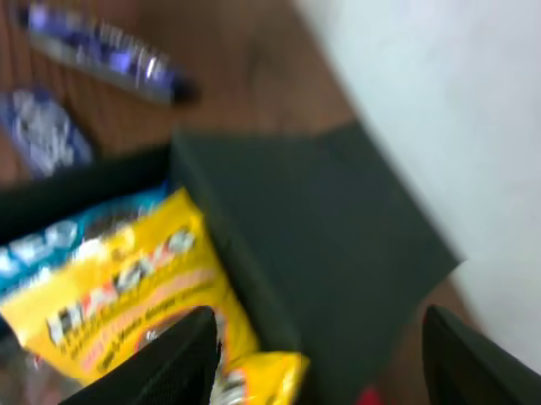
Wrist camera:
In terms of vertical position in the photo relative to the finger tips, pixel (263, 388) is further down.
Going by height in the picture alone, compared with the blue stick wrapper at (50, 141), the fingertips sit lower.
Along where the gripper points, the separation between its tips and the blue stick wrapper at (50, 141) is 0.187 meters.
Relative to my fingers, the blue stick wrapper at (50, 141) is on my left.
